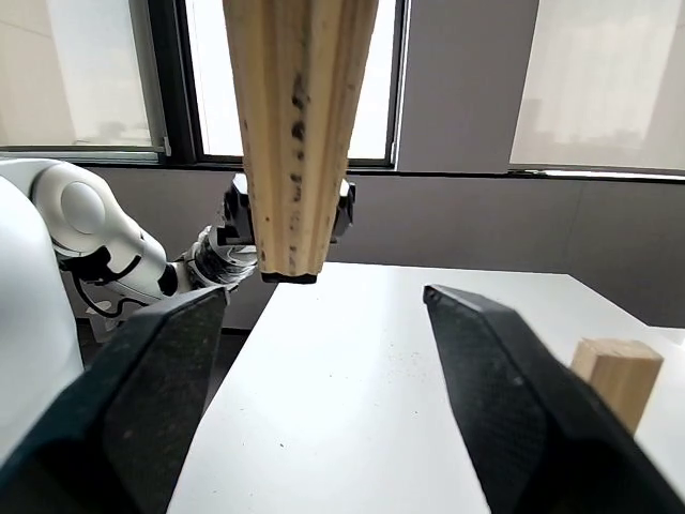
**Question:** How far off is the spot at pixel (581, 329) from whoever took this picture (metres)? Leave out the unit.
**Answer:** 0.611

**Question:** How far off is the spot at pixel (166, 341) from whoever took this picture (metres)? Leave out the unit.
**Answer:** 0.069

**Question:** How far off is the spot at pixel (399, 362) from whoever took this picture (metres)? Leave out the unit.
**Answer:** 0.515

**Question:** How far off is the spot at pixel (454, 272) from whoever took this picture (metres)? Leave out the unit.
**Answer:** 0.858

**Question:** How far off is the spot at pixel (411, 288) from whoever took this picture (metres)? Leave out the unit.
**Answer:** 0.766

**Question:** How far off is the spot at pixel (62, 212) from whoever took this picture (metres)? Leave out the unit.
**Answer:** 0.298

